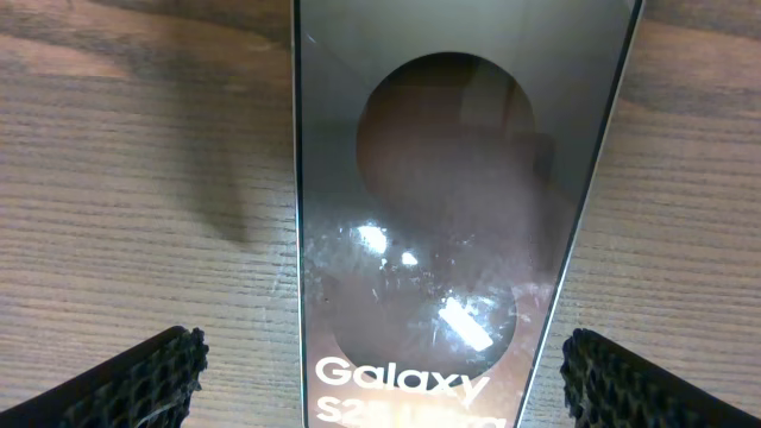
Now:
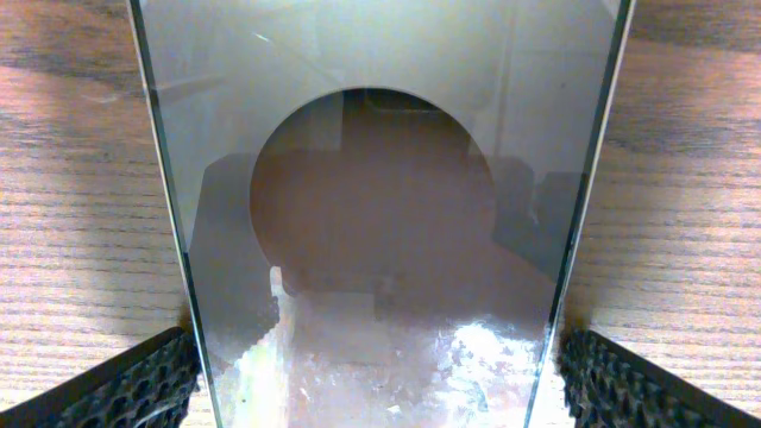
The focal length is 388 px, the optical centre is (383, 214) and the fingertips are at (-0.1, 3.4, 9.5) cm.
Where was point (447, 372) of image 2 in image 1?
[488, 280]
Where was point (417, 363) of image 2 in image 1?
[467, 270]
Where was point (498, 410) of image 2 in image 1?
[524, 317]
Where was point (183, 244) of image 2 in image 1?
[300, 157]
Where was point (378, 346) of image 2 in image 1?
[438, 255]
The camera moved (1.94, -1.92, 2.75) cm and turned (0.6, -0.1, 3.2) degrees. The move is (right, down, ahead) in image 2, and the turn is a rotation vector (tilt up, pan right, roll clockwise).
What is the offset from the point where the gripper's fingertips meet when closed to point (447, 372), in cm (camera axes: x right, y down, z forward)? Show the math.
In image 1: (488, 280)
Lens distortion: small
With the camera's turn undone = (488, 280) rotated by (-0.6, 0.1, -3.2) degrees = (493, 278)
Parallax in y = 278 − 372 = -94 px
Pixels from centre = 278 − 214 = 64 px
Depth = (focal length × move down − pixels from centre × move ahead) / parallax = (388 × (-1.92) − 64 × 2.75) / (-94) = (-744.96 − 176) / (-94) = -920.96 / (-94) = 9.8 cm
Right of the camera = (x − centre x) × depth / focal length = (447 − 383) × 9.8 / 388 = 1.6 cm
Down from the camera = (y − centre y) × depth / focal length = (372 − 214) × 9.8 / 388 = 4.0 cm
Offset = (right, down, depth) − fingertips = (1.6, 4.0, 9.8) − (-0.1, 3.4, 9.5) = (1.7, 0.6, 0.3) cm
Between the fingers? yes
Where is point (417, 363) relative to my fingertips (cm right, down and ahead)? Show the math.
In image 1: (467, 270)
Lens distortion: small
With the camera's turn undone = (467, 270) rotated by (-0.6, 0.1, -3.2) degrees = (471, 269)
Parallax in y = 269 − 363 = -94 px
Pixels from centre = 269 − 214 = 55 px
Depth = (focal length × move down − pixels from centre × move ahead) / parallax = (388 × (-1.92) − 55 × 2.75) / (-94) = (-744.96 − 151.25) / (-94) = -896.21 / (-94) = 9.5 cm
Right of the camera = (x − centre x) × depth / focal length = (417 − 383) × 9.5 / 388 = 0.8 cm
Down from the camera = (y − centre y) × depth / focal length = (363 − 214) × 9.5 / 388 = 3.6 cm
Offset = (right, down, depth) − fingertips = (0.8, 3.6, 9.5) − (-0.1, 3.4, 9.5) = (0.9, 0.2, 0.0) cm
Between the fingers? yes
